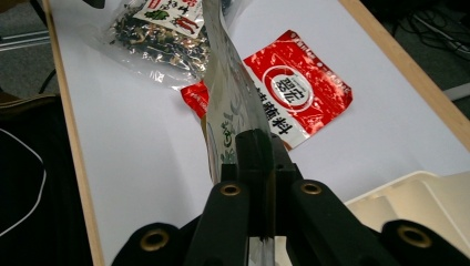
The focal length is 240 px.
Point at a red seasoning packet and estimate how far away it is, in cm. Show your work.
Position in the image: (306, 95)
Endpoints: (264, 48), (322, 125)
Span in the image = √((322 − 264)² + (125 − 48)²) = 96 px
Physical span ≈ 15.3 cm
Distance = focal length × physical span ÷ span in the image = 240 × 15.3 ÷ 96 = 38.2 cm
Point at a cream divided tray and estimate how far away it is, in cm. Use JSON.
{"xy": [425, 198], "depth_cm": 25.5}
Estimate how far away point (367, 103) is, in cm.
37.7
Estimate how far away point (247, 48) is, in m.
0.396
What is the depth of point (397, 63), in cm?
43.4
